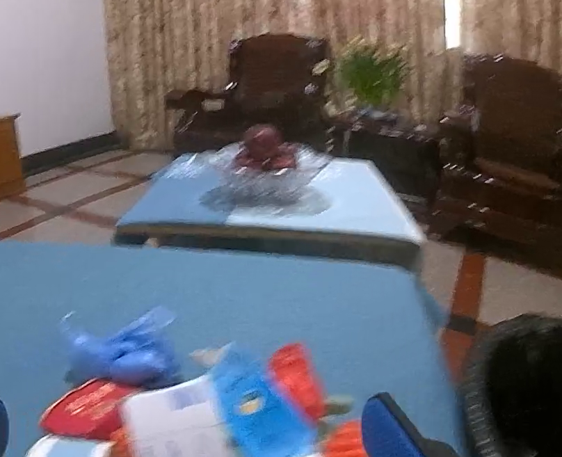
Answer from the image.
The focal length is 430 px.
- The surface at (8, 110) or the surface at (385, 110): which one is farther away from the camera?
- the surface at (8, 110)
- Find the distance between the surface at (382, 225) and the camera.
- approx. 0.788 metres
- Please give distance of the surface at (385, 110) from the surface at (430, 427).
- approx. 2.201 metres
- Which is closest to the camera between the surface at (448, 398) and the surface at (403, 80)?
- the surface at (448, 398)
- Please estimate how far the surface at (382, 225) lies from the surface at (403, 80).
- approx. 1.764 metres
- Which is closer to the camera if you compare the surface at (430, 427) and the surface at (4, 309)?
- the surface at (430, 427)
